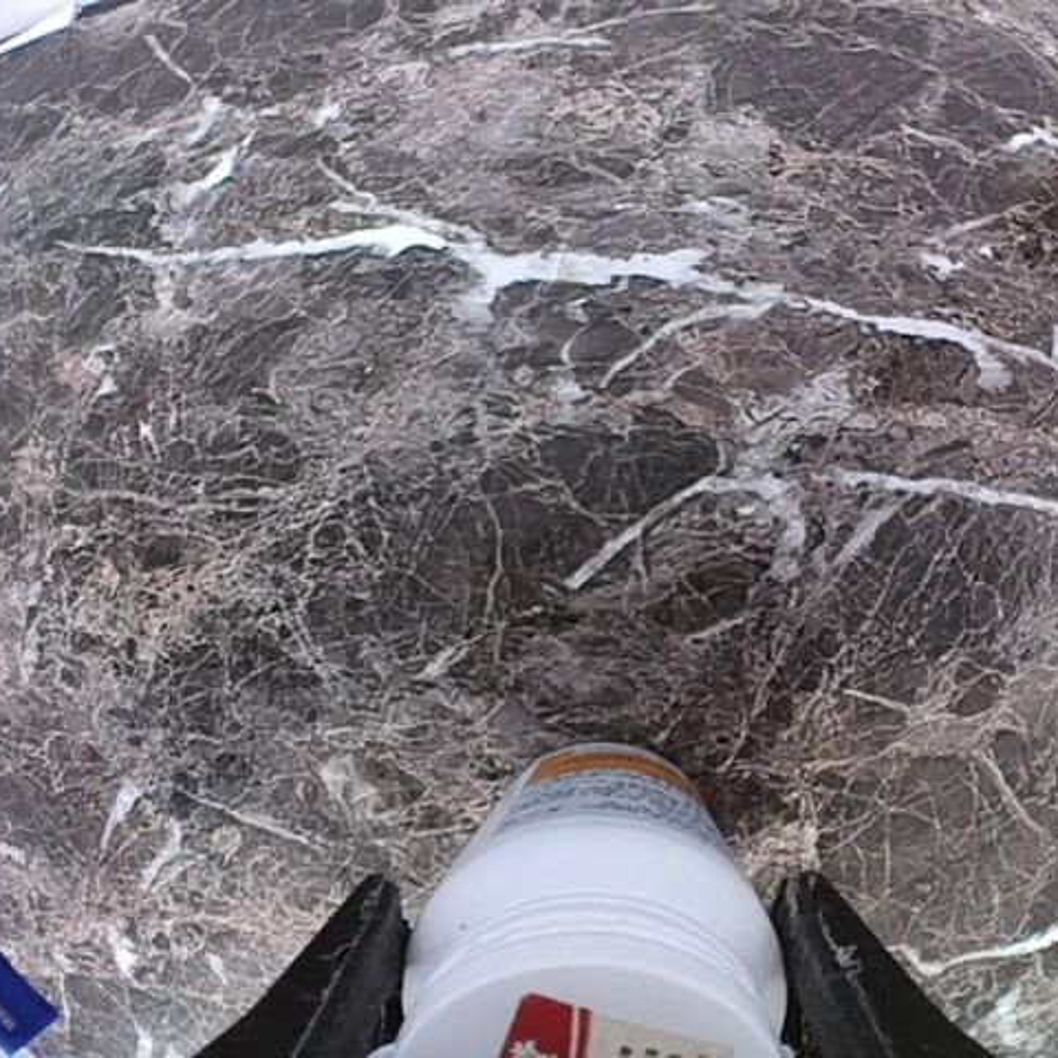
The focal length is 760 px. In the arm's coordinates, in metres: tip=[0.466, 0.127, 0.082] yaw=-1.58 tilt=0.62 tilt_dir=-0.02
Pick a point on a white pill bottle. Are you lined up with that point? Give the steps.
White pill bottle: pixel (598, 898)
Going straight down, the gripper lands at: (593, 913)
Error right in the picture ≈ 0.001 m
Error up in the picture ≈ 0.006 m
Picture right, in the arm's axes = (cos(yaw), sin(yaw)) = (cos(-1.58), sin(-1.58)) = (-0.009, -1.000)
Picture up, in the arm's axes = (-sin(yaw), cos(yaw)) = (1.000, -0.009)
Move = error right · picture right + error up · picture up = 0.001 · (-0.009, -1.000) + 0.006 · (1.000, -0.009) = (0.006, -0.001) m
New position = tip + move = (0.466, 0.127) + (0.006, -0.001) = (0.472, 0.126) m
Length of the move = √(0.006² + (-0.001)²) = 0.006 m
Lined up (within 0.02 m)? 0.006 < 0.02, so yes
